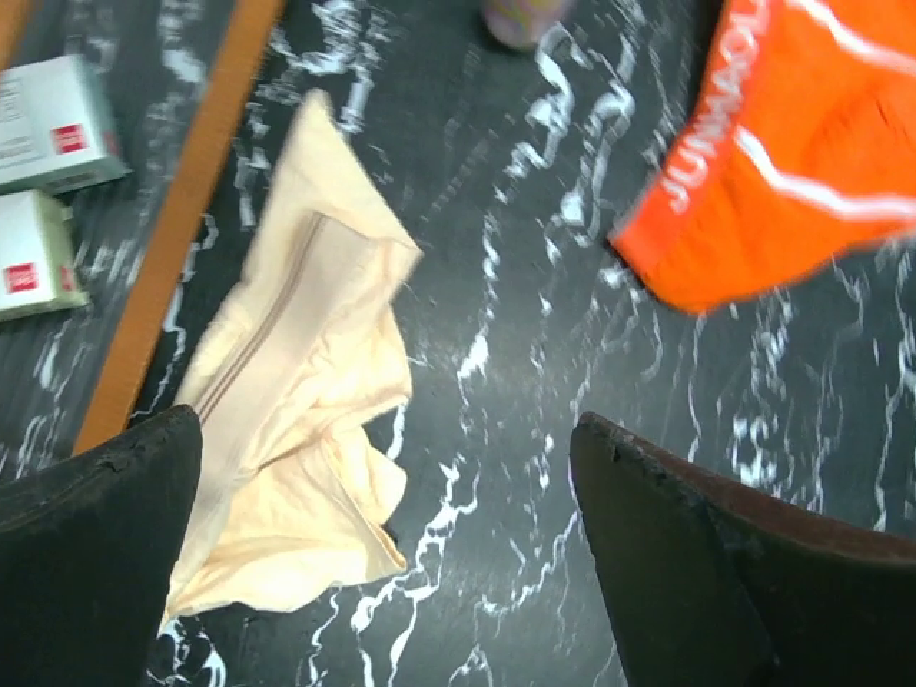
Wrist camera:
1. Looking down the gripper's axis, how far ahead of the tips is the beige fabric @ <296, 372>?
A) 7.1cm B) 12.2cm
B
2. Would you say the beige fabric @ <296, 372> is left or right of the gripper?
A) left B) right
A
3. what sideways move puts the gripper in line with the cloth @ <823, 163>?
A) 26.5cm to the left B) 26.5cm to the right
B
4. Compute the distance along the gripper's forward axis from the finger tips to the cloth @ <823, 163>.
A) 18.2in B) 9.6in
B
